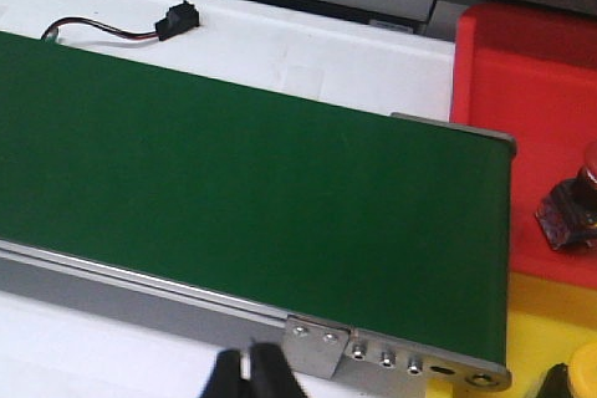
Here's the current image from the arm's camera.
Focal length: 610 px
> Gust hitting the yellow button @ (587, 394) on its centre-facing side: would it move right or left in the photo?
right
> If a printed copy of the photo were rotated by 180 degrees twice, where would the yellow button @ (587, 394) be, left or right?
right
